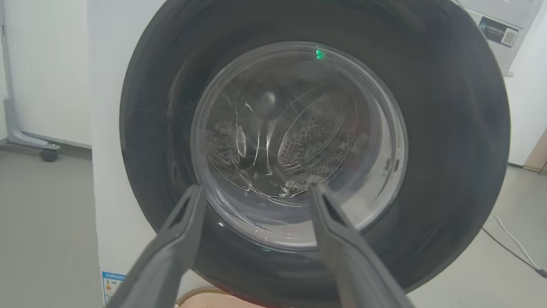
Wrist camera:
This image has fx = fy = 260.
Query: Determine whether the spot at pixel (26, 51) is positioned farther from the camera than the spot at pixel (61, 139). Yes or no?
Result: No
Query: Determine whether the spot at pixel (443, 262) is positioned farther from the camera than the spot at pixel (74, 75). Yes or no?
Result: No
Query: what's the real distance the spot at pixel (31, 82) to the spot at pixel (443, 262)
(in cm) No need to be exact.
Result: About 126 centimeters
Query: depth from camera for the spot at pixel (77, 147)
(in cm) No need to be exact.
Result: About 95 centimeters
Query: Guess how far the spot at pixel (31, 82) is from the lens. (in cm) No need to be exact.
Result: About 86 centimeters
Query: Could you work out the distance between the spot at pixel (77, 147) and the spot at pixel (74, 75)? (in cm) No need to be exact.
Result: About 28 centimeters
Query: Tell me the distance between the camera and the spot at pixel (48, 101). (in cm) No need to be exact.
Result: About 88 centimeters
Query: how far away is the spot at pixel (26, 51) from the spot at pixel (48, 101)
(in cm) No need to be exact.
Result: About 18 centimeters
